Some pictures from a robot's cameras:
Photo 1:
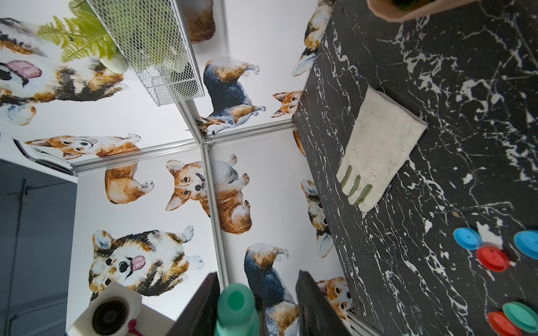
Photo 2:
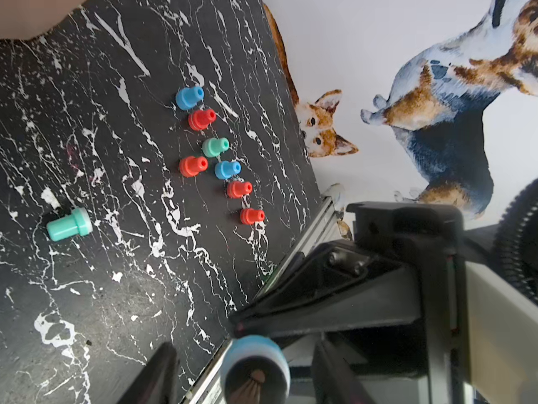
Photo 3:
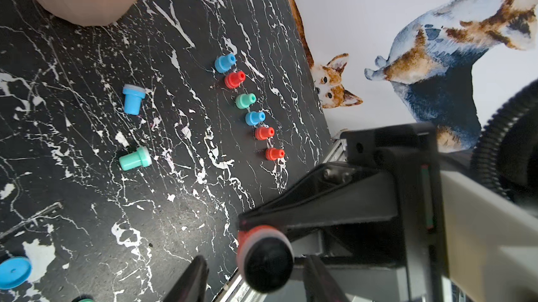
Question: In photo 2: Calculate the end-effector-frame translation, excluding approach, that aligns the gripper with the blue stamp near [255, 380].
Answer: right by 0.3 centimeters; down by 2.0 centimeters

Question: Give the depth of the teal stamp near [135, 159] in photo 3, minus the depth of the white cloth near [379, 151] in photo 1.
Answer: -10.1 centimeters

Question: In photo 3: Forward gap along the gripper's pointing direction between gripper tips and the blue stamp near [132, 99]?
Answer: 21.3 centimeters

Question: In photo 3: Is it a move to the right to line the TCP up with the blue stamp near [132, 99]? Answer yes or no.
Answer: no

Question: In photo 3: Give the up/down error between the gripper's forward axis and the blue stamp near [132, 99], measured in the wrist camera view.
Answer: up by 1.5 centimeters

